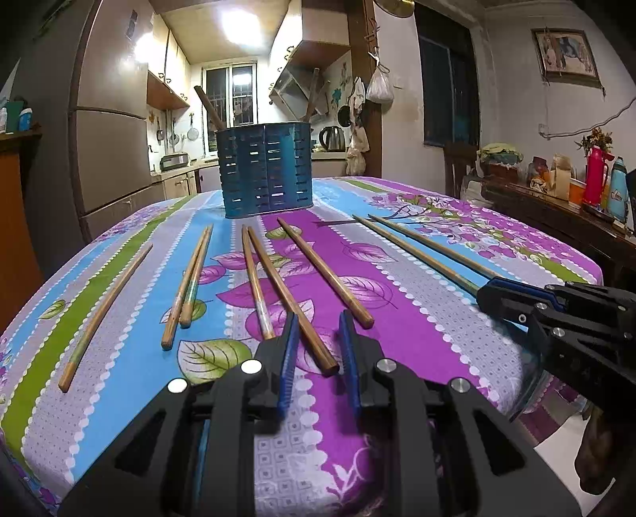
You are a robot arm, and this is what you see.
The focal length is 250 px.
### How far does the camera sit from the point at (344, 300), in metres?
In this image, the depth of the point at (344, 300) is roughly 0.151 m.

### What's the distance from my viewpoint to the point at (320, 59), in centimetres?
The point at (320, 59) sits 149.7 cm from the camera.

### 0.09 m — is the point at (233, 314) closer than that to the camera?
no

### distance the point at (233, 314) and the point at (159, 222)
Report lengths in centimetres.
From the point at (233, 314) to the point at (159, 222) it is 33.7 cm.

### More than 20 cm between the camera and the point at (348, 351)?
no

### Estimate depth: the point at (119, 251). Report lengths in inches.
The point at (119, 251) sits 10.2 in from the camera.

